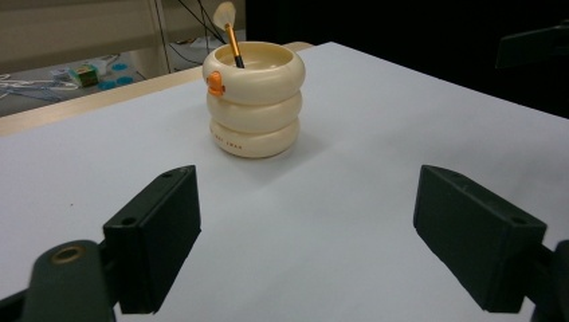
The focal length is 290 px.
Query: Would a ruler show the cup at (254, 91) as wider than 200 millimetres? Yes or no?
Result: no
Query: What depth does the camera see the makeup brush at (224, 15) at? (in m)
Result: 0.300 metres
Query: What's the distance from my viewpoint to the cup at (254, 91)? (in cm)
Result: 26.2 centimetres
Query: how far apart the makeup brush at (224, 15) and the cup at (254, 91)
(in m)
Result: 0.103 metres
